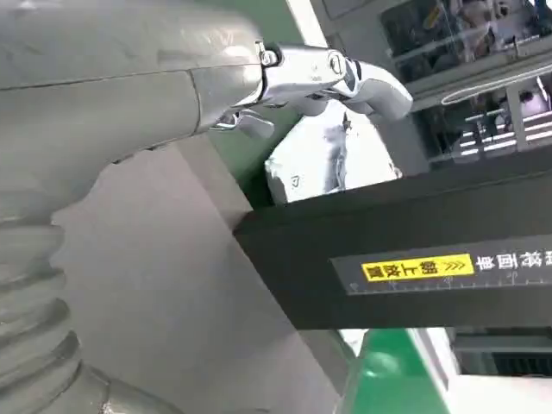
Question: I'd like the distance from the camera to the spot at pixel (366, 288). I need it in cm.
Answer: Approximately 31.0 cm

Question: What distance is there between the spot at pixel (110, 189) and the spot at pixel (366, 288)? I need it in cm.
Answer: Approximately 21.0 cm

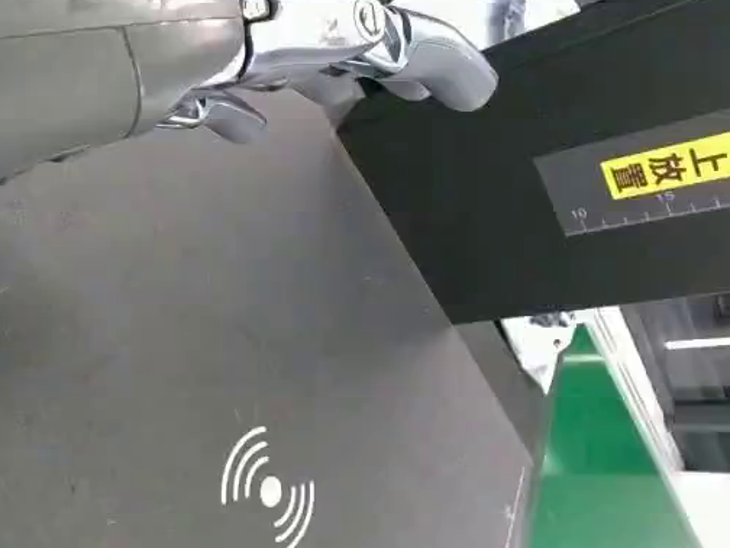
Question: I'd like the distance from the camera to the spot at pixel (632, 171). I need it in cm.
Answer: Approximately 25.7 cm

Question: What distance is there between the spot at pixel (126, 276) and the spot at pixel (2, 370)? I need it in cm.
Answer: Approximately 4.8 cm

